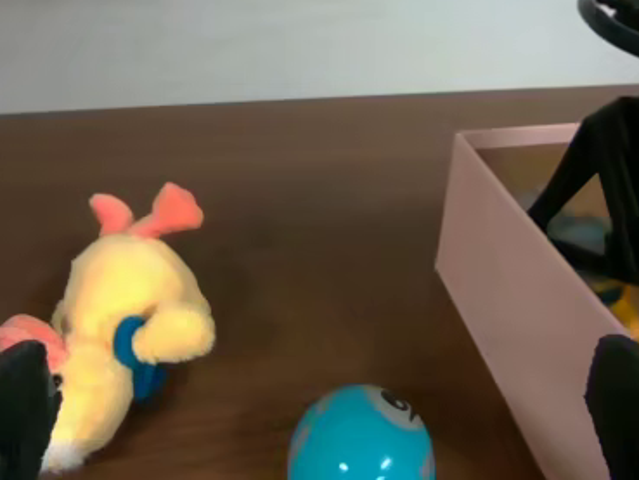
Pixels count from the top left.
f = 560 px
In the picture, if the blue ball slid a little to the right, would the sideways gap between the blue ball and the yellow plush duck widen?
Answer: yes
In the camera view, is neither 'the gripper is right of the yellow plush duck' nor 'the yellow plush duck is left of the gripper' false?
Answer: yes
